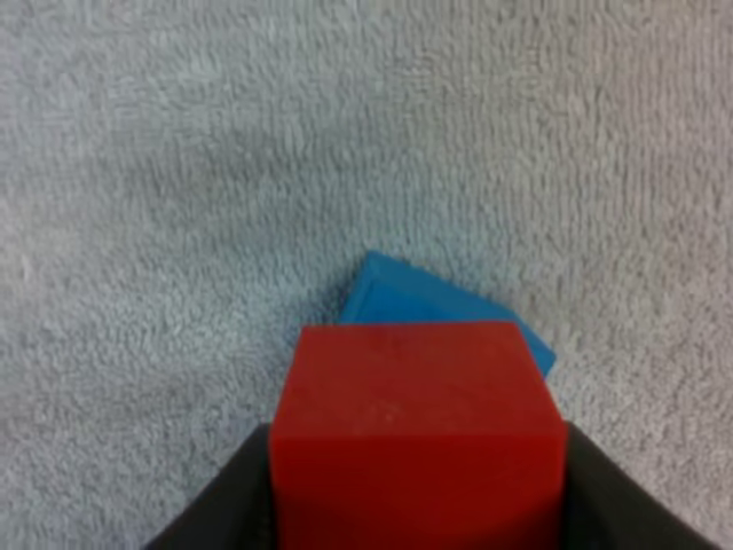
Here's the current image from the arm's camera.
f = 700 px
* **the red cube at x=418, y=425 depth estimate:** 0.09 meters.
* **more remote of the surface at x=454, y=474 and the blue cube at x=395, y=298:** The blue cube at x=395, y=298.
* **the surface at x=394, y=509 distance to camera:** 0.09 meters.
